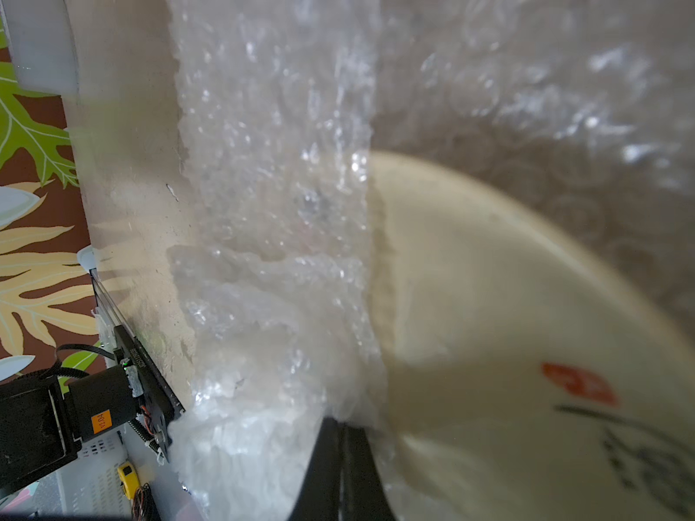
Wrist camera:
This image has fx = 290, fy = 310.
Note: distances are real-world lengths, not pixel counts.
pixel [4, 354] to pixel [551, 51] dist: 75.1 cm
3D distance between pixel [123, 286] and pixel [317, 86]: 40.7 cm
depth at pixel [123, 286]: 36.0 cm
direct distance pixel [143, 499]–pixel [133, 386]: 28.8 cm
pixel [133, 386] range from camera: 33.0 cm
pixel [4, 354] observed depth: 46.4 cm
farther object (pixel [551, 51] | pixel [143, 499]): Pixel [143, 499]
